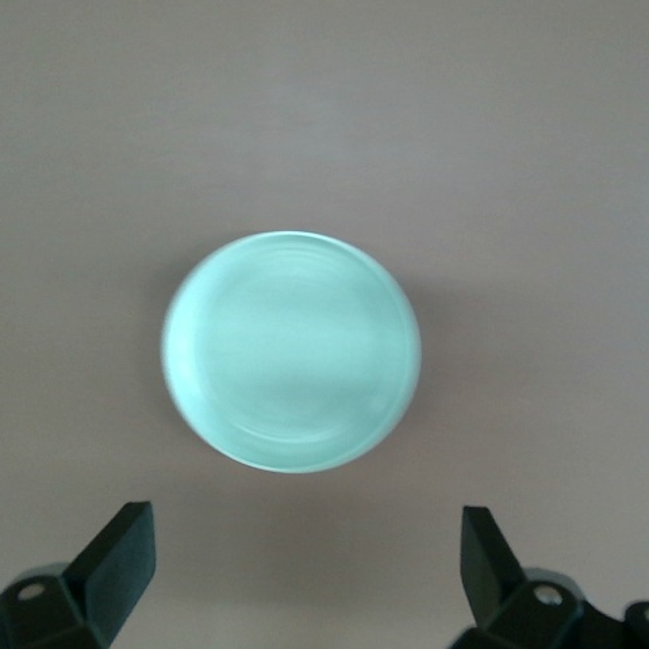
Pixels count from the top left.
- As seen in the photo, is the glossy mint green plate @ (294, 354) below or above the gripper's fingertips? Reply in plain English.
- The glossy mint green plate @ (294, 354) appears above the gripper's fingertips in the photo.
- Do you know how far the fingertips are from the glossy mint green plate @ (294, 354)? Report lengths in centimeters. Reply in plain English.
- roughly 27.3cm
